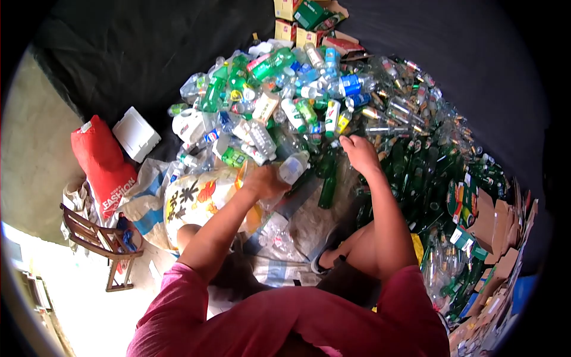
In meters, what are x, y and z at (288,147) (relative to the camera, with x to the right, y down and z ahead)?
(0.059, -0.131, 1.010)

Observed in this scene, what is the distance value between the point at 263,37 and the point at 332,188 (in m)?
1.394

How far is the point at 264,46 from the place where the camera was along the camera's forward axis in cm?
127.5

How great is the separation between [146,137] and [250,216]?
0.801 meters

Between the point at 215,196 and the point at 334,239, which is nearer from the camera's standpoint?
the point at 215,196

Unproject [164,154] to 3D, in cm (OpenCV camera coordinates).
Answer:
(-75.7, -11.5, 106.0)

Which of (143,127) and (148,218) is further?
(143,127)

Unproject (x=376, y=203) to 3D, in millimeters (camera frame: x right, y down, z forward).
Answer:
(226, 73, 372)

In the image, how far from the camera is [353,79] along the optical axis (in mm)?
795

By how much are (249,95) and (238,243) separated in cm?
76.6

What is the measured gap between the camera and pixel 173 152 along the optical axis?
1069 mm

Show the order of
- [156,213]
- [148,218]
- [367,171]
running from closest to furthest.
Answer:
[367,171] → [148,218] → [156,213]

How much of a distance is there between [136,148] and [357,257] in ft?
3.968

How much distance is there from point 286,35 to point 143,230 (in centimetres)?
176.9

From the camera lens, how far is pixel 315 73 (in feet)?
2.827

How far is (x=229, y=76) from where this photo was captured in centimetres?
93.8

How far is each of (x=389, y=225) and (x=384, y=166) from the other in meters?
0.736

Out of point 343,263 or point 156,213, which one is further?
point 156,213

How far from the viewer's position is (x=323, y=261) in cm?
73.2

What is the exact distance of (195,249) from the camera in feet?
1.091

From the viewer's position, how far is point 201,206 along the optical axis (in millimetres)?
656

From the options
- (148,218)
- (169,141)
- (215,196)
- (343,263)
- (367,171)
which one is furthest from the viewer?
(169,141)

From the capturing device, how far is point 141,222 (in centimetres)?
71.4
